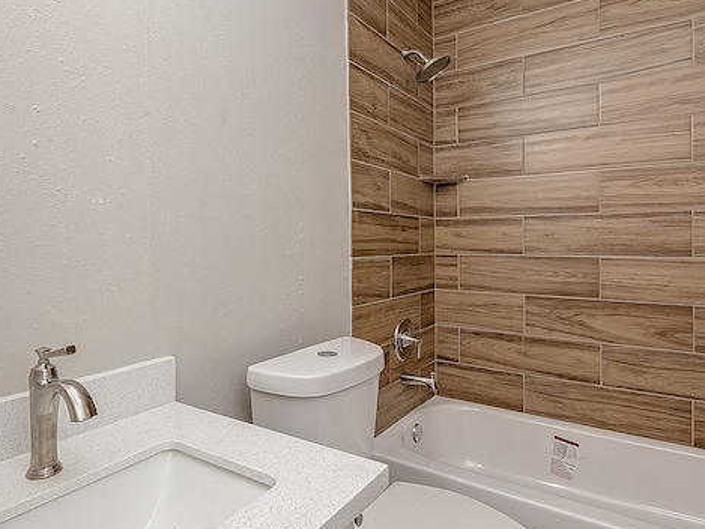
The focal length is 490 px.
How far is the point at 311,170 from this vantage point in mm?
1458

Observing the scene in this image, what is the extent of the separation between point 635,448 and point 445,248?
1.04 meters

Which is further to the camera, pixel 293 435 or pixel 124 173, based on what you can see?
pixel 293 435

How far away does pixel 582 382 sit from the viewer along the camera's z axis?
2.00 m

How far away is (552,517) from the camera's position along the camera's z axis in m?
1.40

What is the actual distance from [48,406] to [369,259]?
1.19 meters

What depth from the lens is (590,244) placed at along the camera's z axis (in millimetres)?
1954

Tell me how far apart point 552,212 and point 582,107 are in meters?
0.43

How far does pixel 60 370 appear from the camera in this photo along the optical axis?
0.83 metres

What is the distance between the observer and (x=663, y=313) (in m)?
1.86

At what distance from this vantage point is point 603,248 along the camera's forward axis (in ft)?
6.34

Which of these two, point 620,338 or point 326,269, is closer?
point 326,269

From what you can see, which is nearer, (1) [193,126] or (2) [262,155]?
(1) [193,126]

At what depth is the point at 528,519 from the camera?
4.70 ft

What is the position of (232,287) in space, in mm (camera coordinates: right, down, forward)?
(-297, 56, 1184)

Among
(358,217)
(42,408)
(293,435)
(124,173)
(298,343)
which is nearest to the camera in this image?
(42,408)

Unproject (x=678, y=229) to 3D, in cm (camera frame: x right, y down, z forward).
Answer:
(117, -13, 181)

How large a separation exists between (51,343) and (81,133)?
0.38m

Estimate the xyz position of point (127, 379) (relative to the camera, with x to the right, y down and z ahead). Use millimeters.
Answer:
(-438, 222, 929)

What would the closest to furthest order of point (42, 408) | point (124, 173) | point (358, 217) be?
point (42, 408)
point (124, 173)
point (358, 217)

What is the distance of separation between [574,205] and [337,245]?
1.02m

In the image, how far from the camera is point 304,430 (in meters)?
1.12

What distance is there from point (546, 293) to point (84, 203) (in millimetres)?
1765
